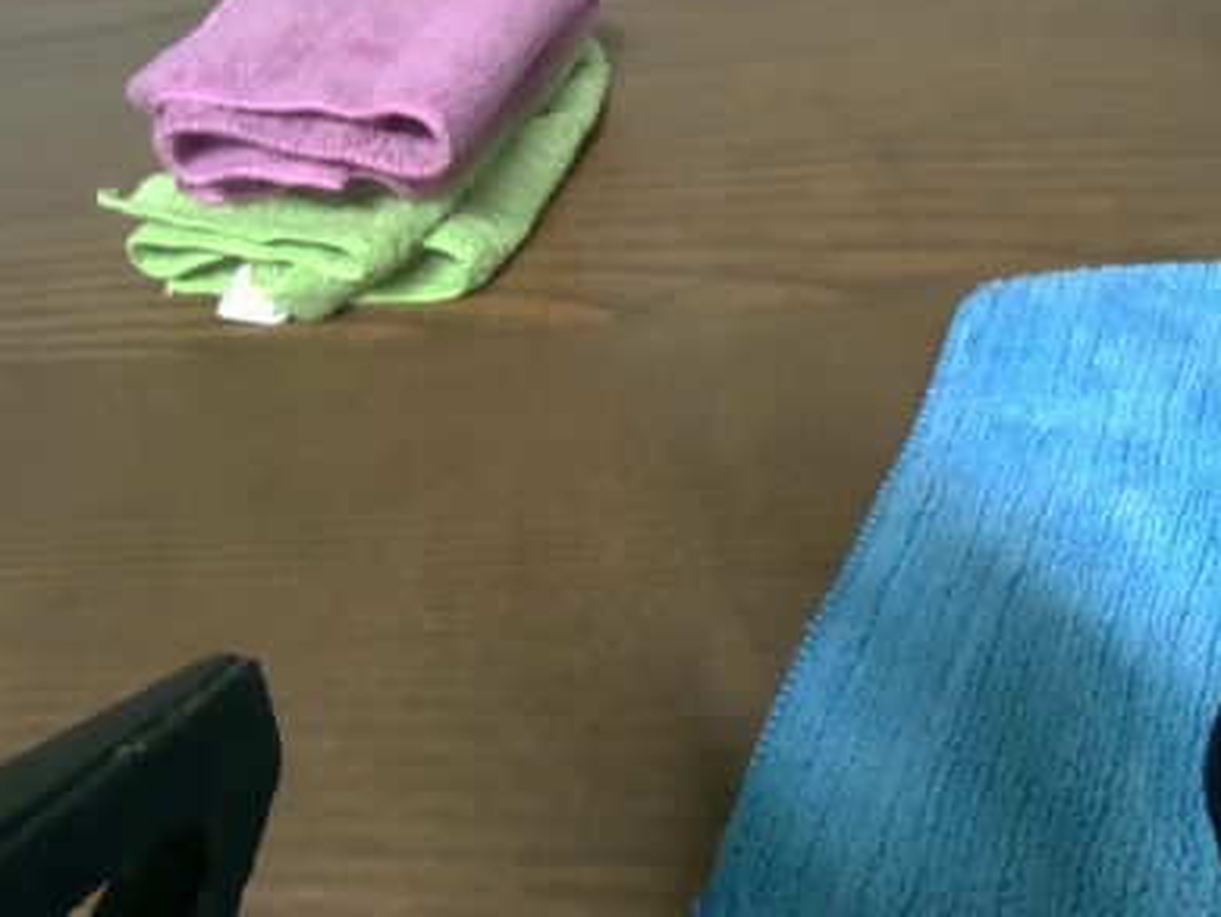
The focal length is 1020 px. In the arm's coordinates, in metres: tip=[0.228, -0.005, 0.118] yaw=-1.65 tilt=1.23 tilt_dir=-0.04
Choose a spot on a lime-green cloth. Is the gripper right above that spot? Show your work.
Lime-green cloth: at (371, 246)
Going straight down, the gripper lands: below the image
Offset right in the image ≈ -0.119 m
Offset up in the image ≈ 0.195 m
Image right, in the arm's axes = (cos(yaw), sin(yaw)) = (cos(-1.65), sin(-1.65)) = (-0.079, -0.997)
Image up, in the arm's axes = (-sin(yaw), cos(yaw)) = (0.997, -0.079)
Move = offset right × image right + offset up × image up = -0.119 × (-0.079, -0.997) + 0.195 × (0.997, -0.079) = (0.204, 0.103) m
Goal = tip + move = (0.228, -0.005) + (0.204, 0.103) = (0.432, 0.098) m
Distance to move = √(0.204² + 0.103²) = 0.229 m
Lined up (within 0.02 m)? 0.229 ≥ 0.02, so no
